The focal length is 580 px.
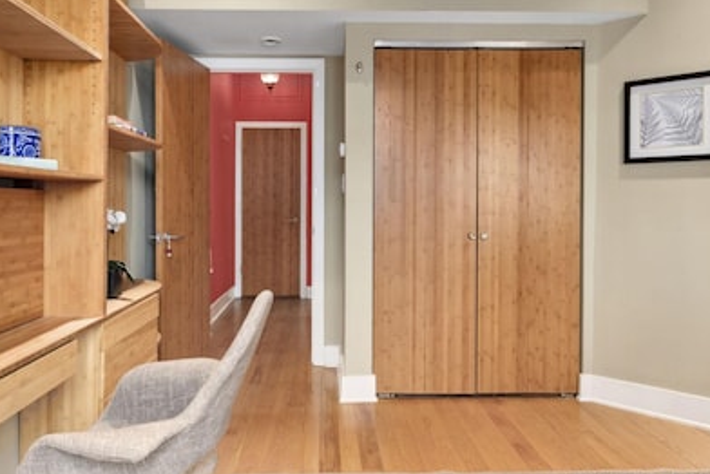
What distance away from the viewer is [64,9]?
6.48ft

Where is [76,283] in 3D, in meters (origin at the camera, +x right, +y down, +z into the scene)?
(-0.96, 0.16, 2.01)

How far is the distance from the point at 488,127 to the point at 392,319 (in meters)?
1.25

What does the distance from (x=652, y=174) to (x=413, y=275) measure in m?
1.40

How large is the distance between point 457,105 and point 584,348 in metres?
1.59

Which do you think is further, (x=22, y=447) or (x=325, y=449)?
(x=325, y=449)

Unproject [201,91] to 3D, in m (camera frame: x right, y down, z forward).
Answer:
(-0.96, -0.91, 3.63)

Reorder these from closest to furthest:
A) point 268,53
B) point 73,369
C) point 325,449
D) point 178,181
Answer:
point 73,369
point 325,449
point 178,181
point 268,53

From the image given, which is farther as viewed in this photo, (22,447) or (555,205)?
(555,205)

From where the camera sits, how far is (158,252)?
2965 millimetres

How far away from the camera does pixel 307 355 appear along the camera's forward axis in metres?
4.38

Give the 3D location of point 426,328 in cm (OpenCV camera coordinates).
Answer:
(42, 54, 341)

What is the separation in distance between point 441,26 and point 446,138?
0.63 meters

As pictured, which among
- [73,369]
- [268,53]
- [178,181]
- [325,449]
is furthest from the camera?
[268,53]

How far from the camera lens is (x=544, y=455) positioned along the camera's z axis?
2.61 metres

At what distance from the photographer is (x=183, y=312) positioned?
10.8 feet

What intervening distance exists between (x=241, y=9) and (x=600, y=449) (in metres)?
2.78

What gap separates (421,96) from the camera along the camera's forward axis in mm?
3379

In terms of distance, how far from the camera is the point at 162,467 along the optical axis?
1298mm

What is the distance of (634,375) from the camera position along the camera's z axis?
10.6 ft

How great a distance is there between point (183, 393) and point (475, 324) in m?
2.07

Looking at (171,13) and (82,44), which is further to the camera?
(171,13)

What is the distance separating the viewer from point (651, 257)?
10.4 feet
